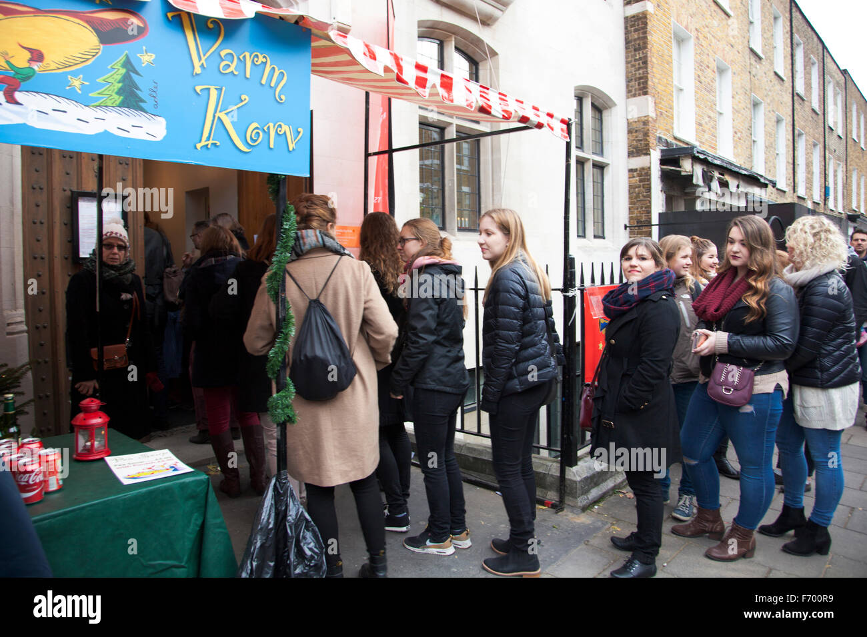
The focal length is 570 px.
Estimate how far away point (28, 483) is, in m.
2.086
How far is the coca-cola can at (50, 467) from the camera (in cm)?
221.9
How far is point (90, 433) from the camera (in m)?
2.570
